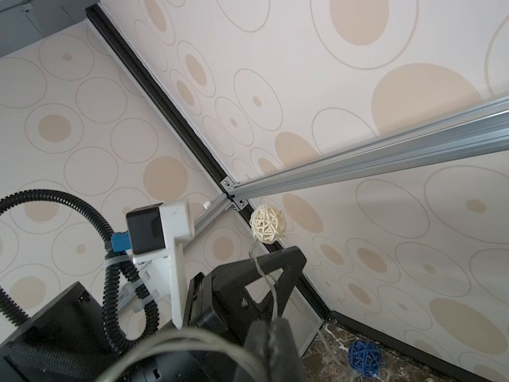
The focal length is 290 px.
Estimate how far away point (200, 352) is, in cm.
19.8
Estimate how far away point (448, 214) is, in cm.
33.6
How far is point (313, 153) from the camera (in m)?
0.439
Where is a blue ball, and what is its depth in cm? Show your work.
Position in the image: (363, 351)
Endpoints: (360, 372), (368, 341)
Span in pixels = √((368 − 360)² + (372 − 341)²) = 32 px
Actual span ≈ 6.5 cm
Distance from the camera = focal length × actual span ÷ span in pixels = 290 × 6.5 ÷ 32 = 58.9 cm
